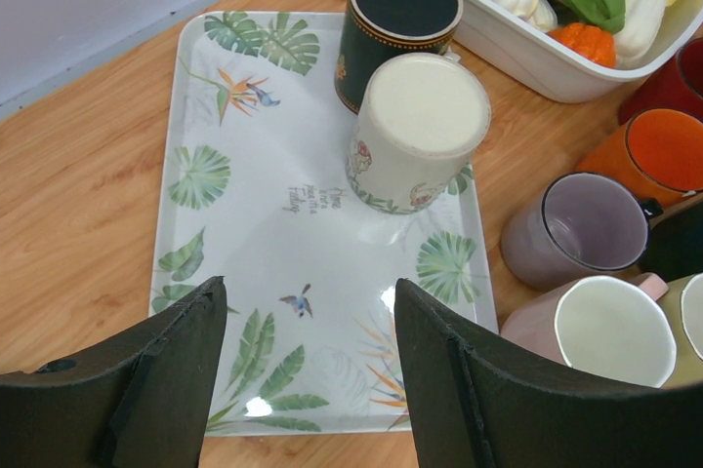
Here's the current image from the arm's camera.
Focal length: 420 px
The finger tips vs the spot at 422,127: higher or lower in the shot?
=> Lower.
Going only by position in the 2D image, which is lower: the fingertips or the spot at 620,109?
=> The fingertips.
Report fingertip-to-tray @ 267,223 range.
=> About 26.7 centimetres.
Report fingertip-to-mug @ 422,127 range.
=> About 22.2 centimetres.
